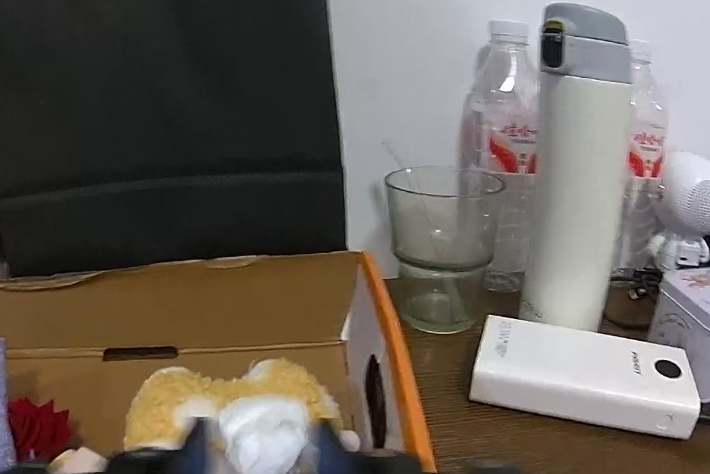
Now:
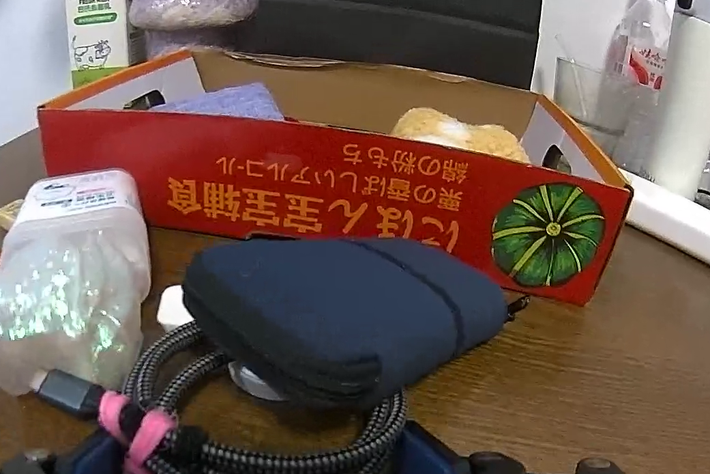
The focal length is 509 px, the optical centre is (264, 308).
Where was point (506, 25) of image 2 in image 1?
[298, 168]
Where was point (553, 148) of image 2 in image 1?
[373, 361]
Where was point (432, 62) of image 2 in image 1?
[215, 238]
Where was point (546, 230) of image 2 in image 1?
out of view
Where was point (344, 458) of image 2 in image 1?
out of view
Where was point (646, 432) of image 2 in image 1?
out of view
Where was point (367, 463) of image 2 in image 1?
out of view
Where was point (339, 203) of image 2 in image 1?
out of view
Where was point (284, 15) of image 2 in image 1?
[26, 222]
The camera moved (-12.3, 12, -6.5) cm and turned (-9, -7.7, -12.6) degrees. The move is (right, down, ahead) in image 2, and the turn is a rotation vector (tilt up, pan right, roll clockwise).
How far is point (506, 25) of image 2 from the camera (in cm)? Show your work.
In image 1: (298, 168)
Lens distortion: too large to triangulate
Depth by eye ~ 34.7 cm
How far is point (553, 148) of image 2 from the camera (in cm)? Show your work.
In image 1: (373, 361)
Lens distortion: too large to triangulate
Depth by eye ~ 31.5 cm
